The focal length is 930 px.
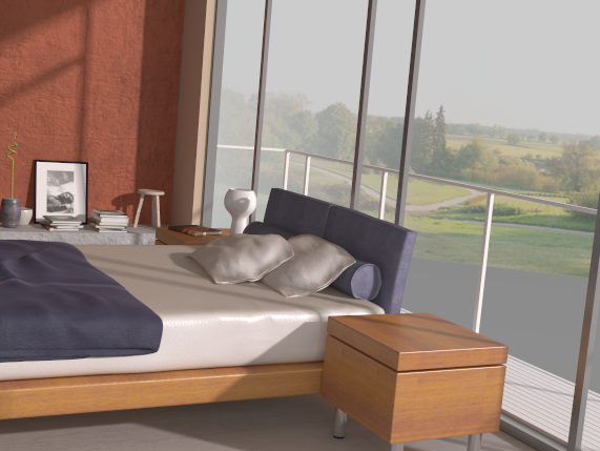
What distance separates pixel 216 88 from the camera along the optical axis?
827 cm

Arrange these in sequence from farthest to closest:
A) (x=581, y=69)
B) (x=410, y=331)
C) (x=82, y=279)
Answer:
(x=581, y=69) → (x=82, y=279) → (x=410, y=331)

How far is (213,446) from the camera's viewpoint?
4.11 meters

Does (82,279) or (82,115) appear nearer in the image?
(82,279)

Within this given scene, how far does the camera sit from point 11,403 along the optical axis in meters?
3.76

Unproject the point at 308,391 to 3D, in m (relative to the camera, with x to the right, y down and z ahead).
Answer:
(0.04, 0.77, 4.35)

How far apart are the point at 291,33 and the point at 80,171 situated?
17472 mm

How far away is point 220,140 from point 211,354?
2209 centimetres

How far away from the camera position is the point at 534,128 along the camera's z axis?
23921 mm

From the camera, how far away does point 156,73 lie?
8.64m

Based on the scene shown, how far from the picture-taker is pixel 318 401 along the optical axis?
484 centimetres

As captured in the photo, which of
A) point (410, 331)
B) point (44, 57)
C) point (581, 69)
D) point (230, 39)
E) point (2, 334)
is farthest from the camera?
point (230, 39)

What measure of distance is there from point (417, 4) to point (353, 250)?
4.98 ft

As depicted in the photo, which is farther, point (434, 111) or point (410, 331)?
point (434, 111)

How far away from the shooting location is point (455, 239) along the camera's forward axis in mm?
24712

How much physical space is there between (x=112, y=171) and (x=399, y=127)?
16854mm

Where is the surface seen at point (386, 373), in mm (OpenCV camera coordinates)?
(356, 611, 3822)

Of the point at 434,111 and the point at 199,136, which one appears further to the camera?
the point at 434,111

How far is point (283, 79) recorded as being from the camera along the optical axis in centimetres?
2538

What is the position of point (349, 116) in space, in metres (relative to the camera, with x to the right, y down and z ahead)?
(1.33, -2.94, 25.06)

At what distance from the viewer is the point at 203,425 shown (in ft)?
14.3

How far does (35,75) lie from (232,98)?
17725 mm

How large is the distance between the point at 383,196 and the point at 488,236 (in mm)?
1340
